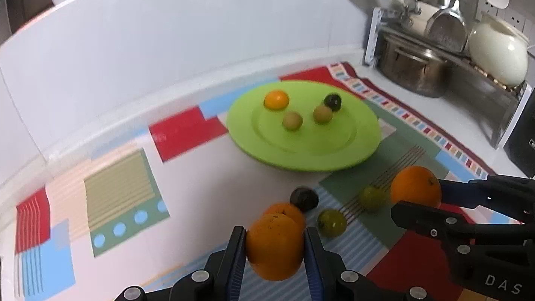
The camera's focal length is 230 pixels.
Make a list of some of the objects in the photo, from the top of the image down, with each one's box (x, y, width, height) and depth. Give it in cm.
1. stainless steel pot: [379, 34, 72, 64], 39.6 cm
2. green plate: [227, 81, 154, 90], 30.9 cm
3. black round fruit: [323, 93, 19, 19], 33.6 cm
4. green round fruit: [313, 104, 20, 20], 31.1 cm
5. green round fruit: [282, 111, 21, 20], 30.3 cm
6. black round fruit: [289, 186, 30, 27], 21.8 cm
7. green round fruit: [359, 186, 28, 26], 21.9 cm
8. green round fruit: [317, 209, 30, 29], 19.9 cm

